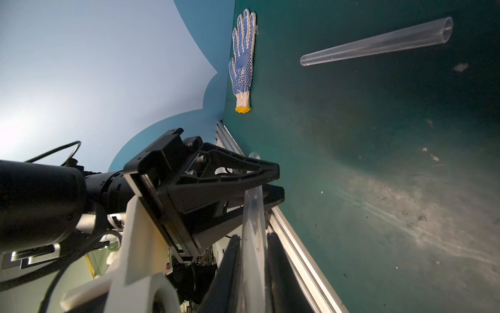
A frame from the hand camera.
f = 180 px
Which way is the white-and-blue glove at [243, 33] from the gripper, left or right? Left.
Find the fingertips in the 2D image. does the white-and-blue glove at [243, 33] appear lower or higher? Higher.
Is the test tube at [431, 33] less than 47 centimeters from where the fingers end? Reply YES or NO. YES.
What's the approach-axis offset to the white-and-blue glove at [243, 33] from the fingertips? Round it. 16 inches.
